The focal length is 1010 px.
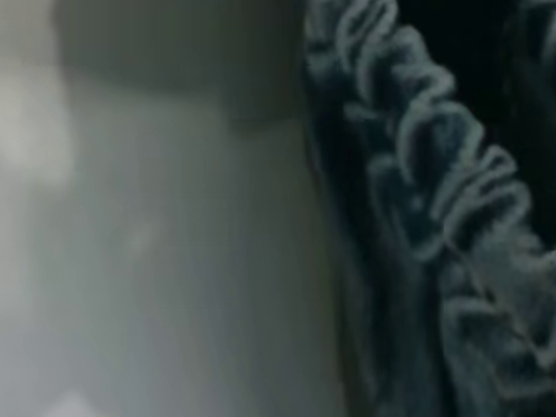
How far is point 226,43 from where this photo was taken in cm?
18.4

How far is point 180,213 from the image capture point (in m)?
0.186

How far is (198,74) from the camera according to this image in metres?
0.181

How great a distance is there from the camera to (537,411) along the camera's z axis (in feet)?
0.400

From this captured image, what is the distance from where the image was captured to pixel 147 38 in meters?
0.170

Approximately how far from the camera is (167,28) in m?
0.173

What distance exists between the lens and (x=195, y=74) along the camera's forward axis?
7.10 inches
